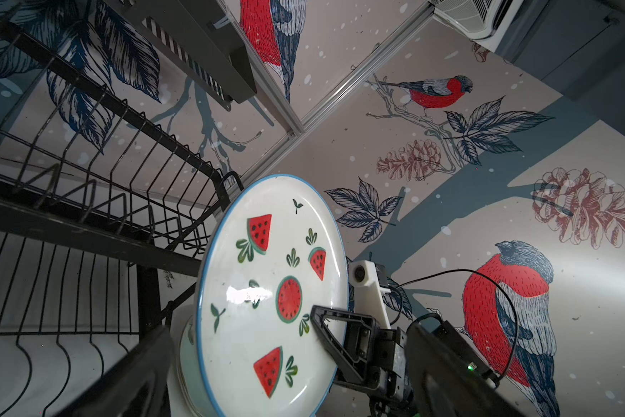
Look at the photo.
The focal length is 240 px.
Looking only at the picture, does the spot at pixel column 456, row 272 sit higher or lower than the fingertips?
higher

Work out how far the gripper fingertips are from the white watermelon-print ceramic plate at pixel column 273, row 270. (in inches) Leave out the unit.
4.9

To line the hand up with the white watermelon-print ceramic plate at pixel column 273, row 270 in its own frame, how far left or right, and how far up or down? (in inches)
0.4 left / 2.5 down

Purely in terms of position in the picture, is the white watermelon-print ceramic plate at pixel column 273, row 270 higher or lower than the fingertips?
higher

